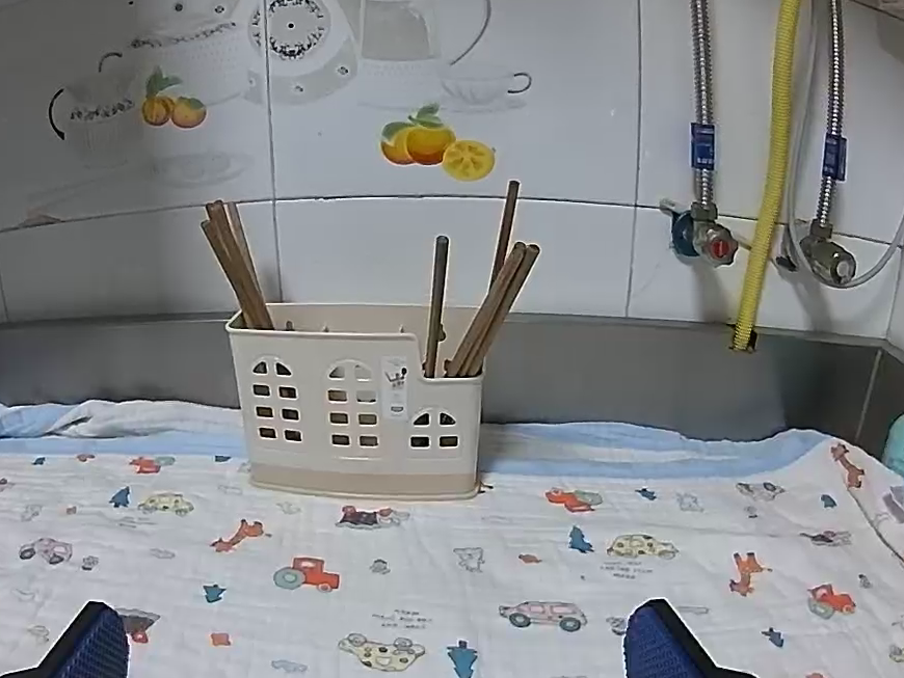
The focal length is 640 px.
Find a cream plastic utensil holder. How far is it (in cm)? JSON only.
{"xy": [341, 411], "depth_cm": 48.8}
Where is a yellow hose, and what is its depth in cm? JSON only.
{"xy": [786, 41], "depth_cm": 37.1}
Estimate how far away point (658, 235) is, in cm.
53.3
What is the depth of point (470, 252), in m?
0.564
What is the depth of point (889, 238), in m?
0.483
